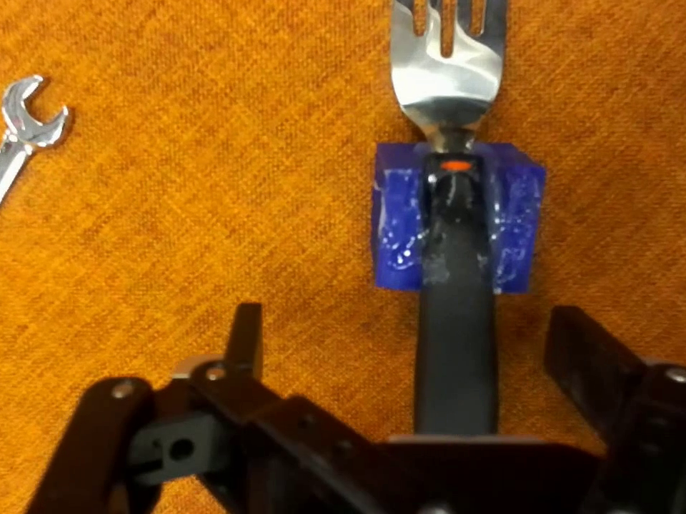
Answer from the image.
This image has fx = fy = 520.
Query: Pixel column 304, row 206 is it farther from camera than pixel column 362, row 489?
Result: yes
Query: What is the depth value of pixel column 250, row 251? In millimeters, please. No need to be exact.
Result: 208 millimetres
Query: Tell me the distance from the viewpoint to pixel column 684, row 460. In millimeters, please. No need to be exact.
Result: 87 millimetres
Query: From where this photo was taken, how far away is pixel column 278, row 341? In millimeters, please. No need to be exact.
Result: 212 millimetres
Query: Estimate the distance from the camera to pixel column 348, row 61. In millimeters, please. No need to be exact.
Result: 201 millimetres
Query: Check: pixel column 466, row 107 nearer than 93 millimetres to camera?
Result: no
